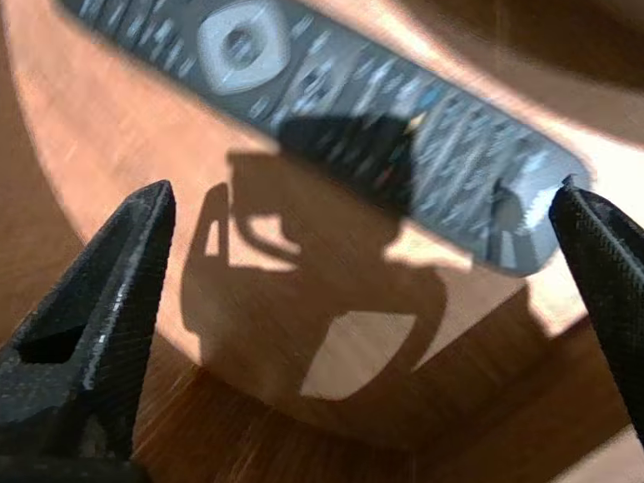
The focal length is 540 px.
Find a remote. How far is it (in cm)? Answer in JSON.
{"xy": [312, 86], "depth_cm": 19.6}
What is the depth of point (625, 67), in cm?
18.2
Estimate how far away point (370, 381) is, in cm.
21.2
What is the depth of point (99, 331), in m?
0.079
